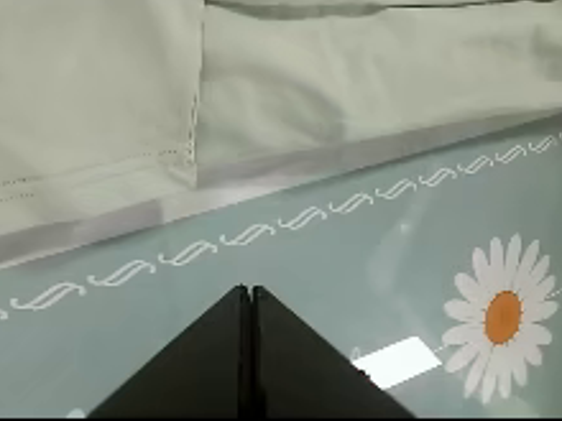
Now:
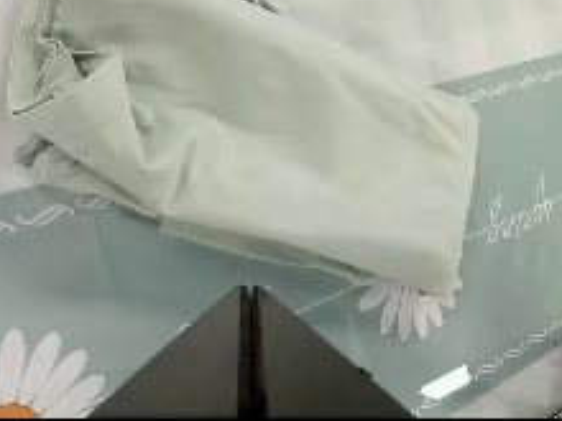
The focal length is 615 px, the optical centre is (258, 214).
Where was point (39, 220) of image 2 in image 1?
[114, 279]
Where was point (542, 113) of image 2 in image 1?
out of view
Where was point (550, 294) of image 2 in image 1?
out of view
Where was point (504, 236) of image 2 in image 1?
out of view
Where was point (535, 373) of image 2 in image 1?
out of view
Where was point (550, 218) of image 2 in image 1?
out of view
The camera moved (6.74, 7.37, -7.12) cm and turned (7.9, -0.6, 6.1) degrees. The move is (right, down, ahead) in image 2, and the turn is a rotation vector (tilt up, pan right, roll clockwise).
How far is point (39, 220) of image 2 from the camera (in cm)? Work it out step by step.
In image 1: (114, 279)
Lens distortion: small
With the camera's turn undone = (114, 279) rotated by (-7.9, 0.6, -6.1) degrees = (130, 381)
Disparity in y = 381 - 220 = 161 px
Pixels from centre = 381 - 214 = 167 px
Depth = (focal length · move down - pixels from centre · move ahead) / disparity = (615 · 7.37 - 167 · (-7.12)) / 161 = (4532.55 - (-1189.04)) / 161 = 5721.59 / 161 = 35.5 cm
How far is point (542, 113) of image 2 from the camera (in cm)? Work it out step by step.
In image 1: out of view, so can't triangulate
Depth by eye ≈ 58.6 cm
